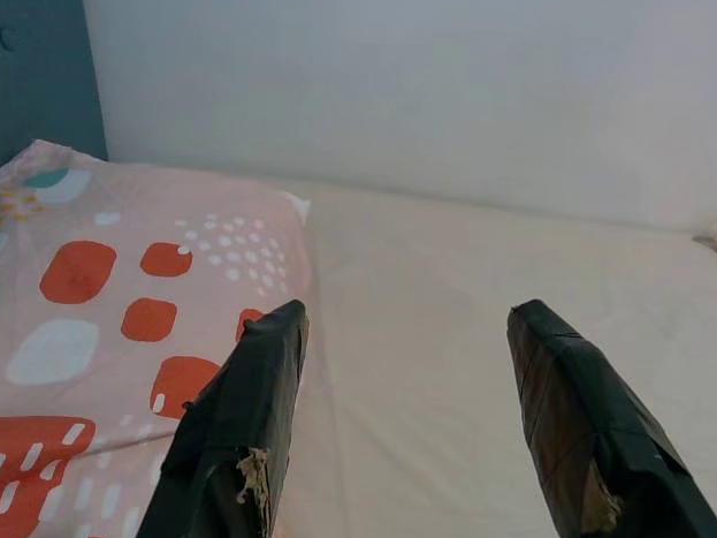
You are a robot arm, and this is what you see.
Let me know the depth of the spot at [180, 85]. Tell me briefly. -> Maybe 0.78 m.
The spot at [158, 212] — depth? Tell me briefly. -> Maybe 0.45 m.
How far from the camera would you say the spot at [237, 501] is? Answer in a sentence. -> I'd estimate 0.07 m.
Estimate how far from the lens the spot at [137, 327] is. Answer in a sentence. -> The depth is 0.34 m.
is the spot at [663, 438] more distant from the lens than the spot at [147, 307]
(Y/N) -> N
